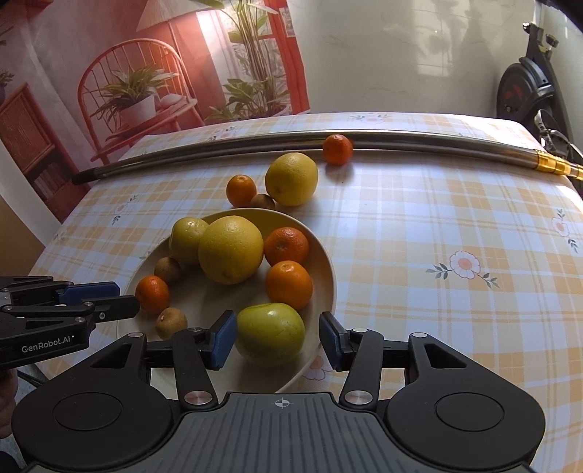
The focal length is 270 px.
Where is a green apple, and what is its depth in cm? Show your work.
Position in the image: (270, 332)
Edges: (270, 302), (270, 368)
Span in pixels = 368 - 302 = 66 px
Actual span ≈ 3.7 cm
Depth = focal length · actual span / span in pixels = 270 · 3.7 / 66 = 15.1 cm
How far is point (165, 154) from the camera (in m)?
0.439
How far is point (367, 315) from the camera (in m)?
0.202
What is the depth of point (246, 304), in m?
0.229
